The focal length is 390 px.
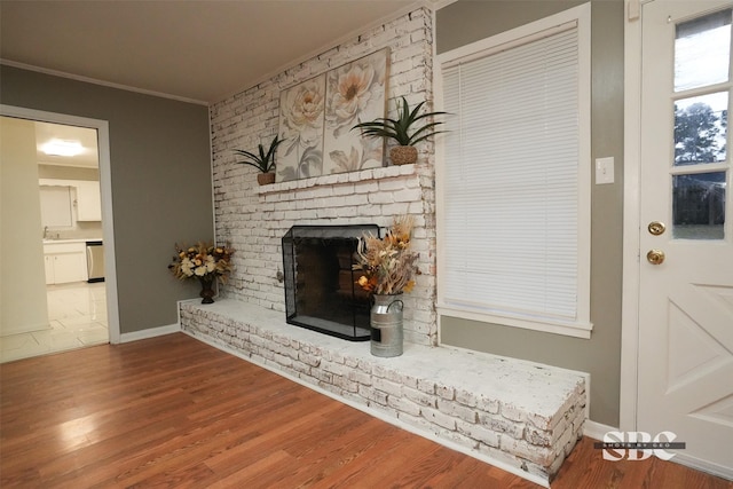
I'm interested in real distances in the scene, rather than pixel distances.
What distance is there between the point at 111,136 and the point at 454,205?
3.40 metres

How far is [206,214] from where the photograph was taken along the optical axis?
4461 mm

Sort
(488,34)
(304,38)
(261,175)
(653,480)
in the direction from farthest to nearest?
(261,175) → (304,38) → (488,34) → (653,480)

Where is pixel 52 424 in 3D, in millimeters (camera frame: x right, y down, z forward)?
(-1822, 1042, 2250)

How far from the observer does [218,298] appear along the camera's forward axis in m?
4.42

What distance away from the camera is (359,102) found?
2.82 metres

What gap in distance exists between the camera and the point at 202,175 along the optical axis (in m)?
4.40

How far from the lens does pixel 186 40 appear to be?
2.89m

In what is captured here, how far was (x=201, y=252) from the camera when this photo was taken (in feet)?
13.6

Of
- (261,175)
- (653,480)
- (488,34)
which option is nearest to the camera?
(653,480)

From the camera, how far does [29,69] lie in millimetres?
3312

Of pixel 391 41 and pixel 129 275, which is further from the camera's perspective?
pixel 129 275

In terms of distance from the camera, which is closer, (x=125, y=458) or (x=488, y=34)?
(x=125, y=458)

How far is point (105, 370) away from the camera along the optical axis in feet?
10.2

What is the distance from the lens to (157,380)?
2.86 m

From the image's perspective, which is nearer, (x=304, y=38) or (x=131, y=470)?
(x=131, y=470)

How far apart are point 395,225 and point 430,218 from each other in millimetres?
246

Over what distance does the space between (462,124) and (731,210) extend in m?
1.36

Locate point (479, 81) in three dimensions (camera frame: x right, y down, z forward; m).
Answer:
(0.67, -0.97, 2.32)

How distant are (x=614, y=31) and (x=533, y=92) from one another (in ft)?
1.39

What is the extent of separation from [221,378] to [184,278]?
1.78 meters

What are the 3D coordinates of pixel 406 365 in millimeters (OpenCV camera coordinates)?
(228, 701, 2242)

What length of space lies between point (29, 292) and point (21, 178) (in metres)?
1.25
